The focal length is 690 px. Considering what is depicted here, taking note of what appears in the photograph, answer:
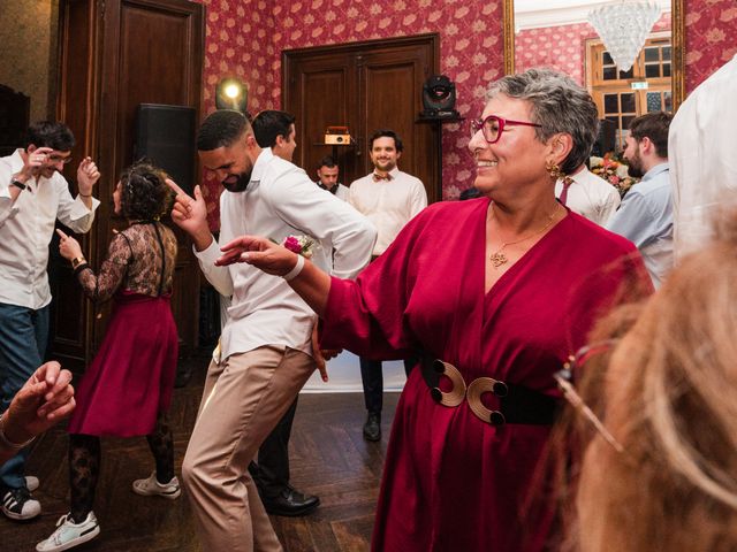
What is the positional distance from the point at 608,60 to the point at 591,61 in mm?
146

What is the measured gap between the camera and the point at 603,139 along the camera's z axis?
236 inches

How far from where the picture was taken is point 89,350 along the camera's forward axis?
5.86m

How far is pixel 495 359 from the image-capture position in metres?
1.51

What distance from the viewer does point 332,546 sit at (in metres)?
2.90

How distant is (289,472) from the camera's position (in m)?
3.56

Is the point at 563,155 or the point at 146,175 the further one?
the point at 146,175

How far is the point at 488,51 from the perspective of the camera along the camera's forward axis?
22.4ft

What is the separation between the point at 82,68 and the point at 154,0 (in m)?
0.91

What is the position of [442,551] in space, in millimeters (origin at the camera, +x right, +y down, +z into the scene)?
(169, 628, 1562)

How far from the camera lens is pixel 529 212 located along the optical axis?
5.49 feet

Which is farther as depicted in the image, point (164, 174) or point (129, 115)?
point (129, 115)

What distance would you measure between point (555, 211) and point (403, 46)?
19.6 ft

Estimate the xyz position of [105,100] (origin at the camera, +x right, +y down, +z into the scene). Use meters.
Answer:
(-2.23, -1.49, 5.81)

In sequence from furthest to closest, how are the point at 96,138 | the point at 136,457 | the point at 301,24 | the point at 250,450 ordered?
the point at 301,24 → the point at 96,138 → the point at 136,457 → the point at 250,450

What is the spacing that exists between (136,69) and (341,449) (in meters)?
3.98

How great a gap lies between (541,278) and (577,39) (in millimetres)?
5334

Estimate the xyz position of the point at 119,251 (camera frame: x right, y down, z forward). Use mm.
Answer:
(-1121, -111, 3084)

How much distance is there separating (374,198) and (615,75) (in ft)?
7.79

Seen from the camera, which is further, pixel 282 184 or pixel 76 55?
pixel 76 55

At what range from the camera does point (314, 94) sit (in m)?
7.70

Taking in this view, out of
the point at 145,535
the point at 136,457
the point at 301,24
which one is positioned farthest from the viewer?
the point at 301,24

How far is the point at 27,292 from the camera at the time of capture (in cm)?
343
